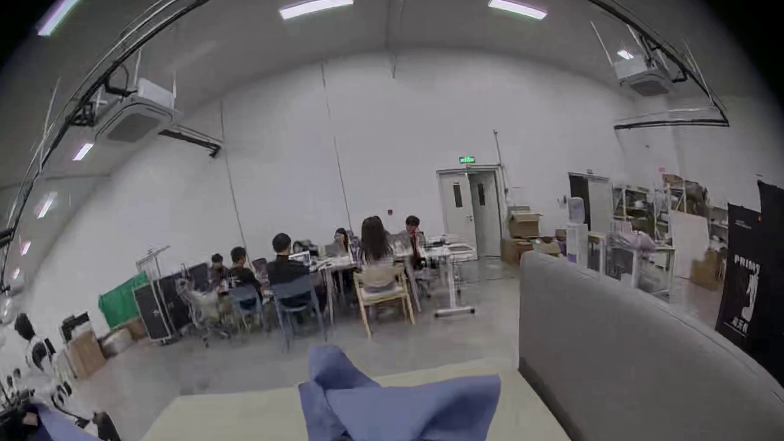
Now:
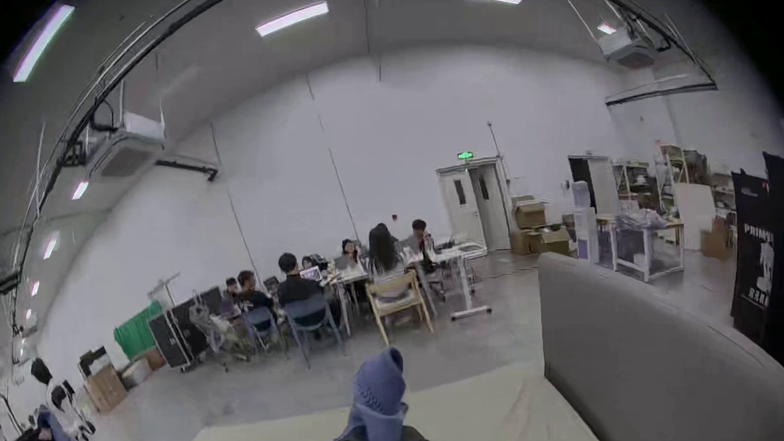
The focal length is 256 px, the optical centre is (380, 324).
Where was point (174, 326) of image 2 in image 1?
[159, 298]
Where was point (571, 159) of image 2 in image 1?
[572, 176]
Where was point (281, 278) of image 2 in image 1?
[271, 259]
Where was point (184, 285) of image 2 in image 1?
[173, 257]
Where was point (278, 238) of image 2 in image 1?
[273, 221]
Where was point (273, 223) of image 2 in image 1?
[269, 205]
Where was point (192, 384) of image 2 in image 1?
[171, 356]
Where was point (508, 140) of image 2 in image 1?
[512, 150]
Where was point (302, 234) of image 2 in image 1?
[296, 218]
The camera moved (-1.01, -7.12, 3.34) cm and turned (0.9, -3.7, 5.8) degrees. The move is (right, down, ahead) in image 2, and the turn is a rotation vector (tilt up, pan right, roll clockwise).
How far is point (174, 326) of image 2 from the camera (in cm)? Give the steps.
Same point in image 1: (159, 298)
Lens distortion: too large to triangulate
Depth by eye ~ 395.5 cm
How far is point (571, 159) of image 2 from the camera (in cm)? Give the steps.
Same point in image 1: (572, 176)
Lens distortion: too large to triangulate
Depth by eye ~ 452.4 cm
